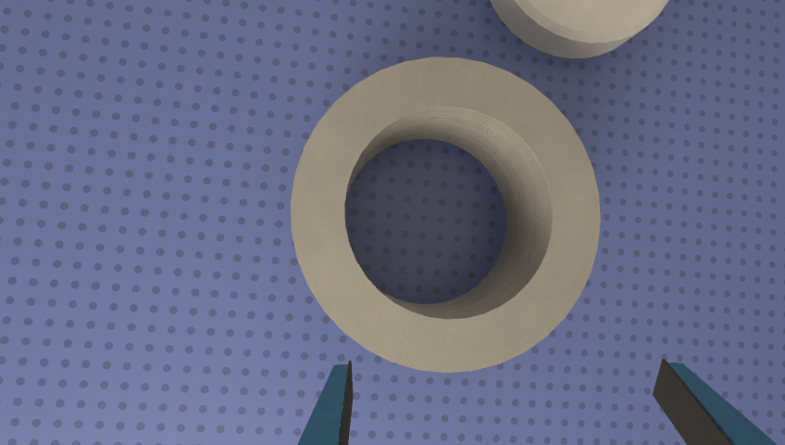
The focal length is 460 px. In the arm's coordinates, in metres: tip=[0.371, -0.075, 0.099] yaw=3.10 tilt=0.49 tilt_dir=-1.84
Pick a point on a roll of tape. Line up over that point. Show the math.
Roll of tape: at (526, 182)
Where the gripper would land: (459, 343)
Error right in the image ≈ 0.034 m
Error up in the image ≈ 0.059 m
Image right, in the arm's axes = (cos(yaw), sin(yaw)) = (cos(3.10), sin(3.10)) = (-0.999, 0.042)
Image up, in the arm's axes = (-sin(yaw), cos(yaw)) = (-0.042, -0.999)
Move = error right × image right + error up × image up = 0.034 × (-0.999, 0.042) + 0.059 × (-0.042, -0.999) = (-0.036, -0.058) m
Target = tip + move = (0.371, -0.075) + (-0.036, -0.058) = (0.335, -0.133) m
Length of the move = √((-0.036)² + (-0.058)²) = 0.068 m
Lined up before moving (within 0.02 m)? 0.068 ≥ 0.02, so no
